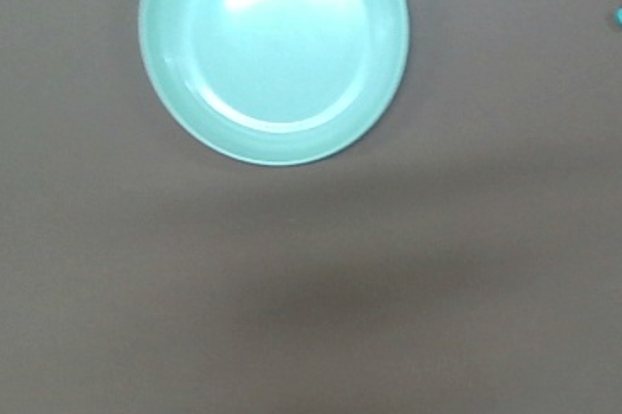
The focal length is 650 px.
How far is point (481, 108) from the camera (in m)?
0.519
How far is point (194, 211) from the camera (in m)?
0.537
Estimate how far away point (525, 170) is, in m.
0.532
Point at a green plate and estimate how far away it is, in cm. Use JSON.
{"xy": [273, 27], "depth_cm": 49.9}
